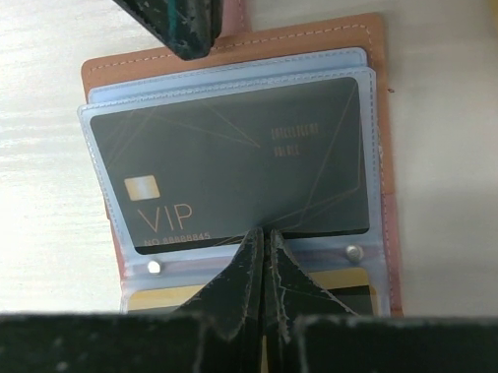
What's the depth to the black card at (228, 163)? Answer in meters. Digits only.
0.139
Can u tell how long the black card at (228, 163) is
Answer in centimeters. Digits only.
8.5
